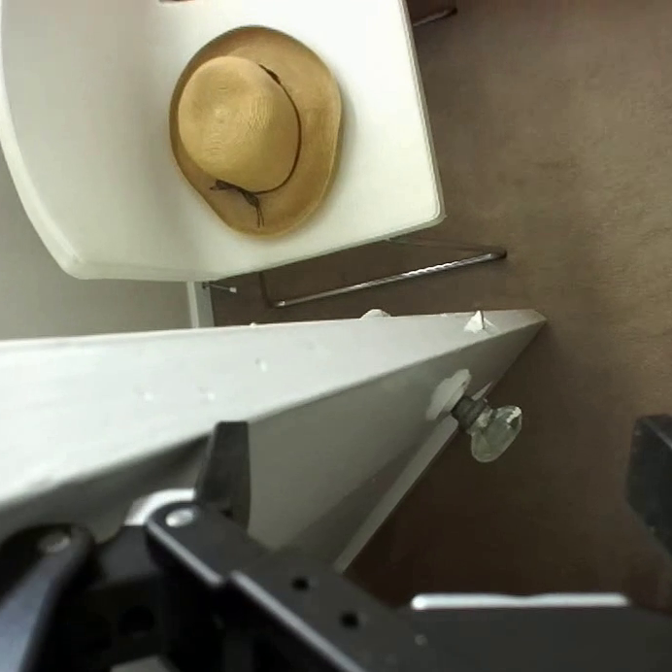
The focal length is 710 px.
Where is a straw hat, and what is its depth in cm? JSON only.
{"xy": [253, 103], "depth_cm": 105.1}
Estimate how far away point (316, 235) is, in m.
1.139
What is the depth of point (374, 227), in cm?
110.1
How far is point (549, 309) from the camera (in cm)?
151.0
